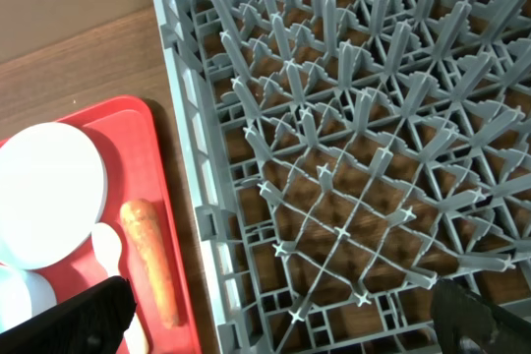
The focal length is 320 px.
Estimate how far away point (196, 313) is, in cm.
34.5
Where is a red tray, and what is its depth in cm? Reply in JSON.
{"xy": [116, 122], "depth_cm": 41.5}
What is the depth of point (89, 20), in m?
0.445
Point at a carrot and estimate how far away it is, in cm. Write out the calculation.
Position in the image: (138, 214)
Edges: (132, 201), (178, 318)
Apparent size = sqrt((178 - 132)**2 + (318 - 201)**2) = 126 px
Physical size ~ 13.6 cm
Distance = focal length * physical size / apparent size = 320 * 13.6 / 126 = 34.5 cm
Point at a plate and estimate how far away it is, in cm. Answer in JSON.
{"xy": [41, 190], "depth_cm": 41.2}
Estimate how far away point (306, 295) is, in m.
0.318
